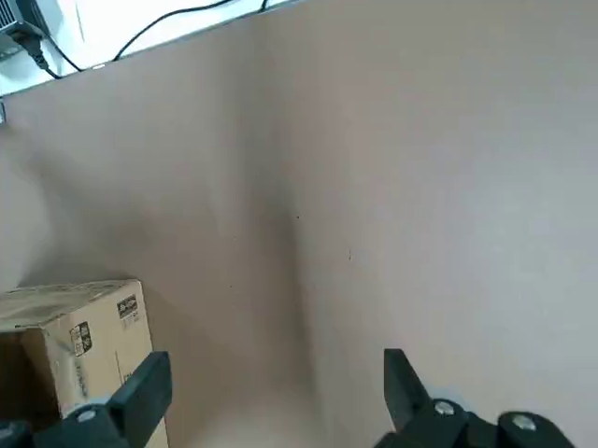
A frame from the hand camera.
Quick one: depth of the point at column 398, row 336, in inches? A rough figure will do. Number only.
22
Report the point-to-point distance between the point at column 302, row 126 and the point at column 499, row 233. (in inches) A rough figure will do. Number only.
13
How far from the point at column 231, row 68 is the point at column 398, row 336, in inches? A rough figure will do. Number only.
19
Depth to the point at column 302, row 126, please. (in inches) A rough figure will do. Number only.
21
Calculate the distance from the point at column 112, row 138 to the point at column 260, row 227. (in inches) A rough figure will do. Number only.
11
